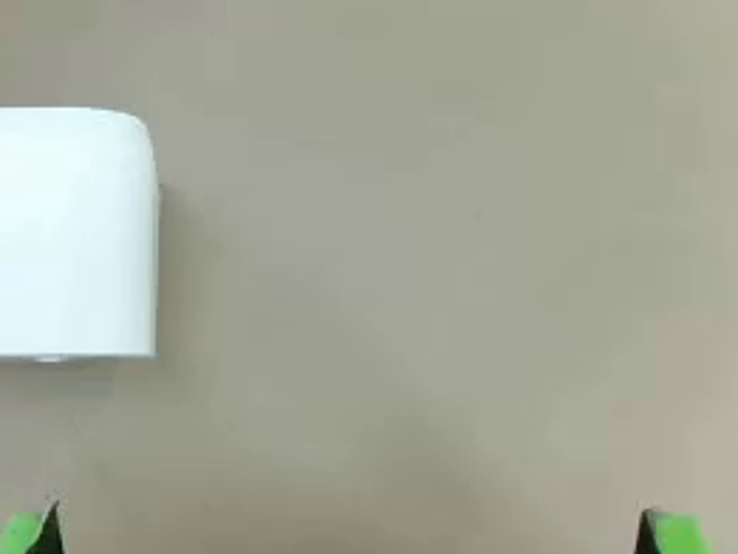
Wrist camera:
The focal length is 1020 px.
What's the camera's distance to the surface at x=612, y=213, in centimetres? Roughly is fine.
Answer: About 27 cm from the camera.
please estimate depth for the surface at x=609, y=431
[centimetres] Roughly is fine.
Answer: That's 27 cm.
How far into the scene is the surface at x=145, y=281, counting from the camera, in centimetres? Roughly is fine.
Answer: 19 cm.
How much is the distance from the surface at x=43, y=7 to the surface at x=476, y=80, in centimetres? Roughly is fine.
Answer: Roughly 12 cm.
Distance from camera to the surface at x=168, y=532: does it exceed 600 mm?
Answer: nope
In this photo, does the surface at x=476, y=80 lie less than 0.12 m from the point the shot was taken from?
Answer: nope
